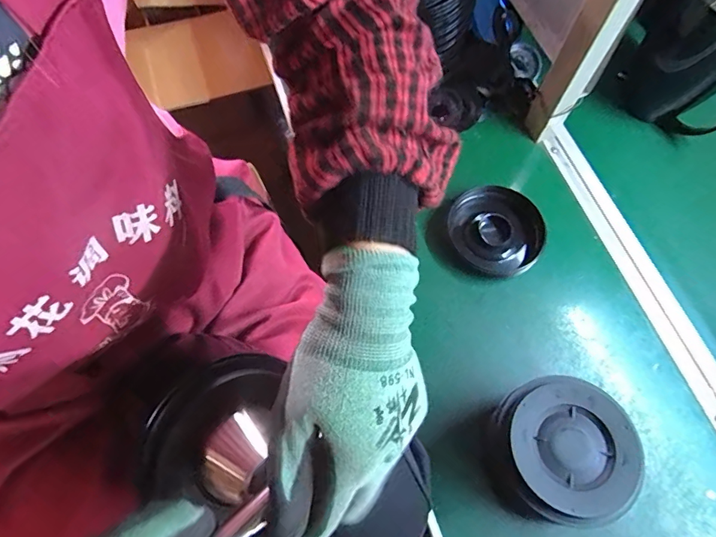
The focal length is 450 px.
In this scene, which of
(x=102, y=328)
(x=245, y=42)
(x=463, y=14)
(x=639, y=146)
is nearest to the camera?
(x=102, y=328)

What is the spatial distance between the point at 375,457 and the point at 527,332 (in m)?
0.354

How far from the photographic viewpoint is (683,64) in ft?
1.920

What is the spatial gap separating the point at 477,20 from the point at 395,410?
0.642m

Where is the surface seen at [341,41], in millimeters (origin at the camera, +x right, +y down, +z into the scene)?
(-10, -132, 262)

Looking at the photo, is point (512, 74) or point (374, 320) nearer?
point (374, 320)

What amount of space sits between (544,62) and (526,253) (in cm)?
28.9

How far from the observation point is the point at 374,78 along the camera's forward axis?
246 millimetres

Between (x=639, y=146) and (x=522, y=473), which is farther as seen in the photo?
(x=639, y=146)

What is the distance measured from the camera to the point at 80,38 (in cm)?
18.8

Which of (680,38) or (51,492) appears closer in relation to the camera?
(51,492)

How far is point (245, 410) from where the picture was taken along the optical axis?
0.302 m

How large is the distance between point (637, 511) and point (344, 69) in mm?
509

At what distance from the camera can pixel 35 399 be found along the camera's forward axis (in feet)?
1.175

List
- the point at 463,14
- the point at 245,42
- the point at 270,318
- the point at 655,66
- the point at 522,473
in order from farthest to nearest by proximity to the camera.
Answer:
the point at 245,42 → the point at 655,66 → the point at 463,14 → the point at 270,318 → the point at 522,473

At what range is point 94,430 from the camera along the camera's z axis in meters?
0.386

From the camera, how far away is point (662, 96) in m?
0.638

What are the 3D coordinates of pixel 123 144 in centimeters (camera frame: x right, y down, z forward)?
(-12.1, -6.4, 23.1)

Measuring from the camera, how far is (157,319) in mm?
381

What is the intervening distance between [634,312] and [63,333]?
1.888ft

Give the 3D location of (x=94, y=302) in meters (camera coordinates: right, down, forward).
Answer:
(-0.166, 0.021, 0.283)

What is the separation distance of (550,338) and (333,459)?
382mm

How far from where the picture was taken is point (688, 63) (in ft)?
1.895
